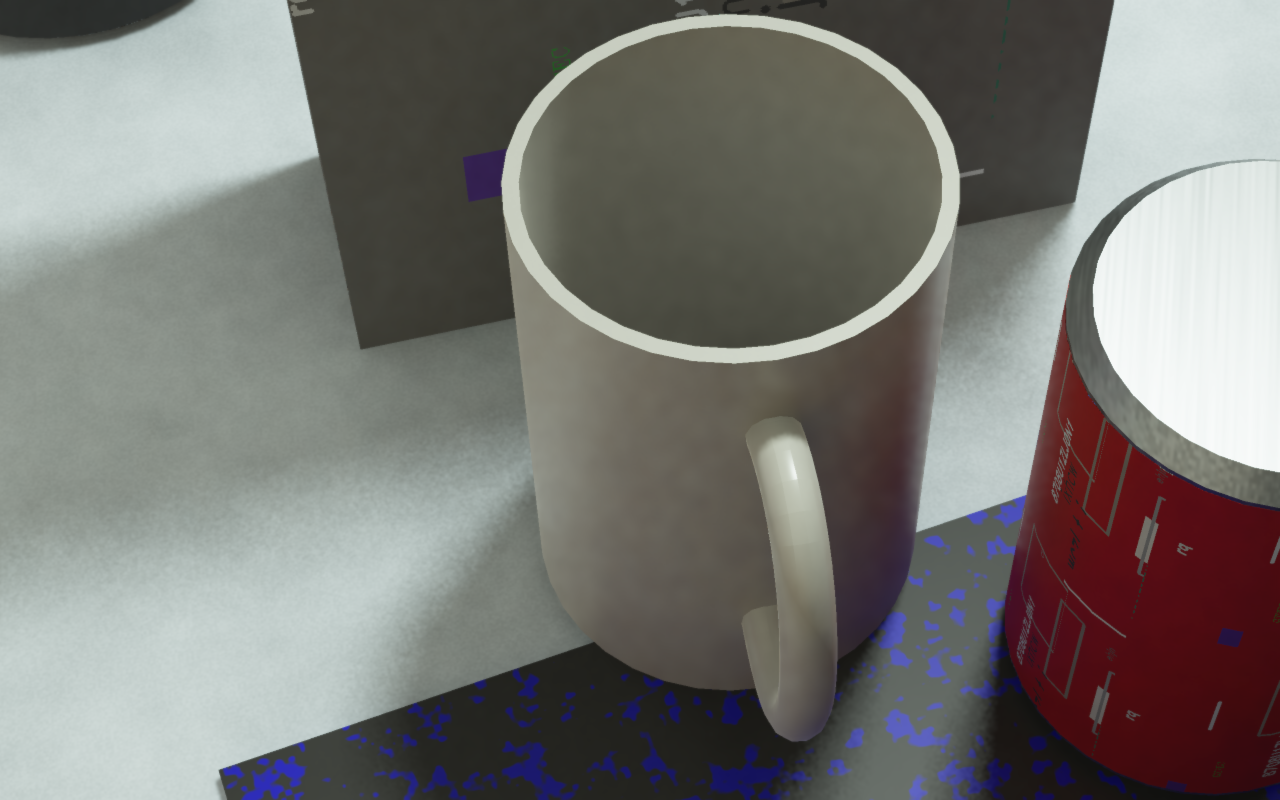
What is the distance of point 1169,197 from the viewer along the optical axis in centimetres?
40.2

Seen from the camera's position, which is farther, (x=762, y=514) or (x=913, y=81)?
(x=913, y=81)

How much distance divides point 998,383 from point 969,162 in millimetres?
51

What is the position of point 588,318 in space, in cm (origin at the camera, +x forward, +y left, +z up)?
(38.8, 0.9, 1.4)

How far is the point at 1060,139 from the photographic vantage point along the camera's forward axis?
1.730 feet

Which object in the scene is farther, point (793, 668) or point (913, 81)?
point (913, 81)

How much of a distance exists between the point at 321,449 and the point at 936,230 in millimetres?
173

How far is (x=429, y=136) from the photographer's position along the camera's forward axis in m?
0.48

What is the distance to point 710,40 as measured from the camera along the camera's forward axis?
16.87 inches

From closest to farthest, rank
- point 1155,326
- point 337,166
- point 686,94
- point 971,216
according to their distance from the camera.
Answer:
point 1155,326, point 686,94, point 337,166, point 971,216

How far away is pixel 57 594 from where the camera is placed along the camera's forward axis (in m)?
0.49

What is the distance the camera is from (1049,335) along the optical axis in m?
0.53

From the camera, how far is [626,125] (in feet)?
1.44

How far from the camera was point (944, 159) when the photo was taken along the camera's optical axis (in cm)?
40.6

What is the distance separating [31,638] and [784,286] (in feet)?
0.57

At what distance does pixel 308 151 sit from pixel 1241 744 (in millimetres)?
263

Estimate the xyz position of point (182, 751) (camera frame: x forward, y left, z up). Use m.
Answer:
(0.471, 0.093, -0.071)

